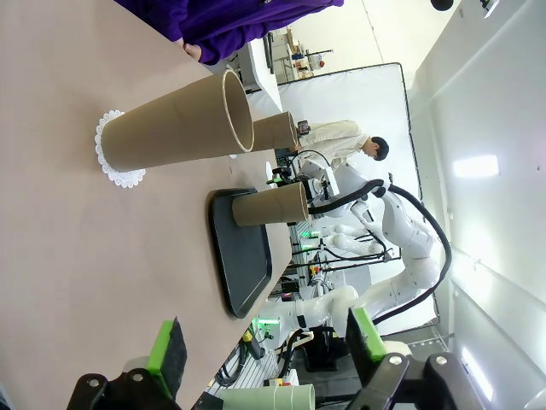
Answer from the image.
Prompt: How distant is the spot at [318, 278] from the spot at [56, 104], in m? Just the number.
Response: 2.831

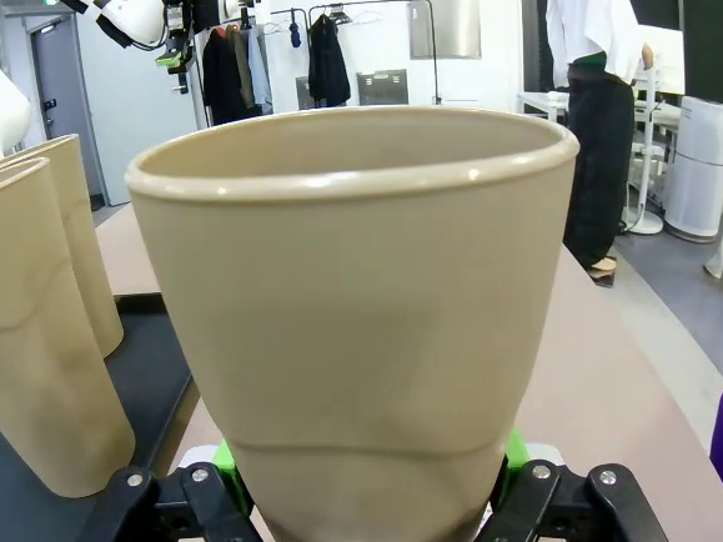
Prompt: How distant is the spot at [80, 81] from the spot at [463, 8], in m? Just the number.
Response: 3.501

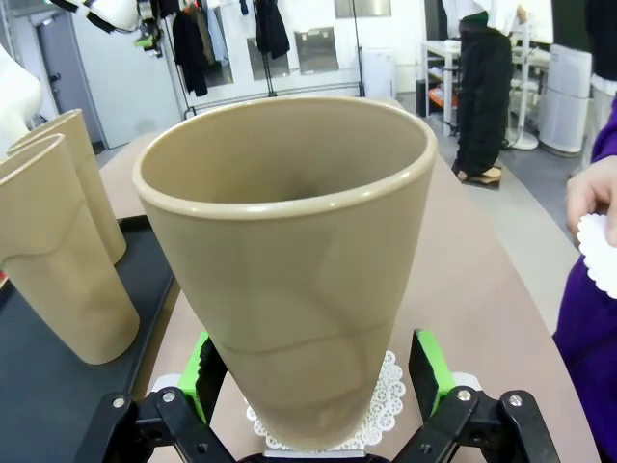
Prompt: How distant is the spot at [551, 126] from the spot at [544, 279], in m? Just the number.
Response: 1.541

